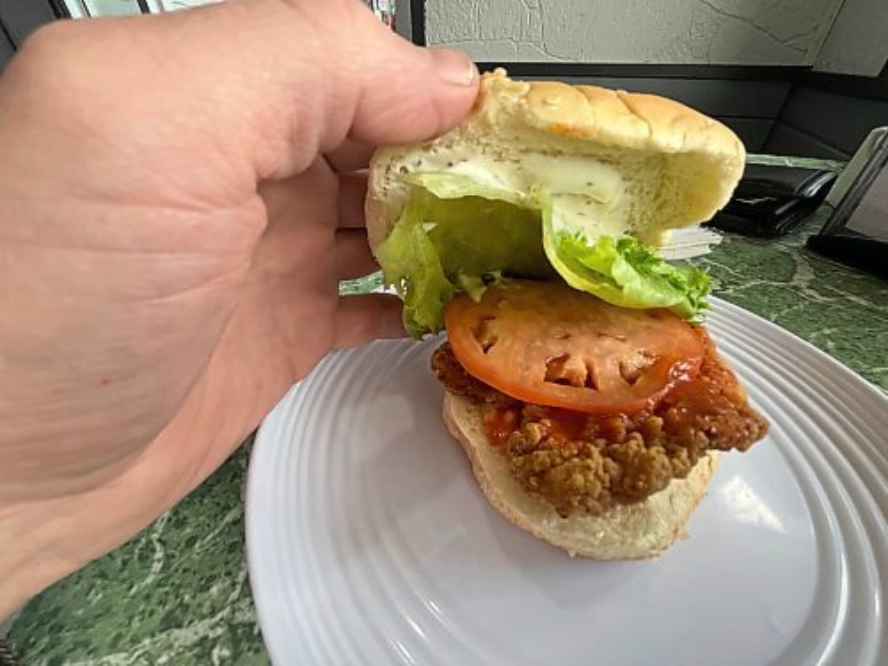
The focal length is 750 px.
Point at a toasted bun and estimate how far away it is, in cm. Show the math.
Pixel: (583, 126)
Edges: (380, 151), (743, 155)
Size in pixels = sqrt((743 - 380)^2 + (155 - 151)^2) = 363 px
Real size ≈ 10.7 cm
Distance = focal length * real size / size in pixels = 750 * 10.7 / 363 = 22.1 cm
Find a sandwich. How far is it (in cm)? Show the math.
Pixel: (569, 304)
Edges: (501, 70), (633, 556)
Size in pixels = sqrt((633 - 501)^2 + (556 - 70)^2) = 504 px
Real size ≈ 15.1 cm
Distance = focal length * real size / size in pixels = 750 * 15.1 / 504 = 22.5 cm
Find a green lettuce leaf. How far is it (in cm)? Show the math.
Pixel: (515, 247)
Edges: (388, 237), (707, 279)
Size in pixels = sqrt((707 - 388)^2 + (279 - 237)^2) = 322 px
Real size ≈ 10.5 cm
Distance = focal length * real size / size in pixels = 750 * 10.5 / 322 = 24.5 cm
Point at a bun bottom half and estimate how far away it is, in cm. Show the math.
Pixel: (578, 530)
Edges: (446, 423), (684, 533)
Size in pixels = sqrt((684 - 446)^2 + (533 - 423)^2) = 262 px
Real size ≈ 7.7 cm
Distance = focal length * real size / size in pixels = 750 * 7.7 / 262 = 22.0 cm
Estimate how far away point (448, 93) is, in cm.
20.7
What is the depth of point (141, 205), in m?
0.173
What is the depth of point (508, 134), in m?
0.219
